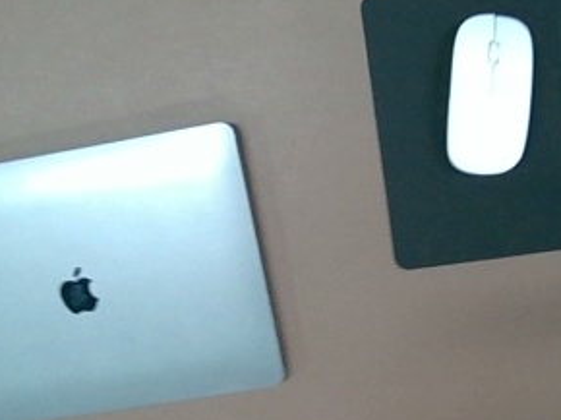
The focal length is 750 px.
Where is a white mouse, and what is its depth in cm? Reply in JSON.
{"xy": [490, 93], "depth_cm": 53.9}
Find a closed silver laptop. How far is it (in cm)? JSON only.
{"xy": [82, 279], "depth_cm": 59.9}
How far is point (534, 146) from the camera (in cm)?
57.2
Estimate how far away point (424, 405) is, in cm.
62.3
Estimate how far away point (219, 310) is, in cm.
60.2
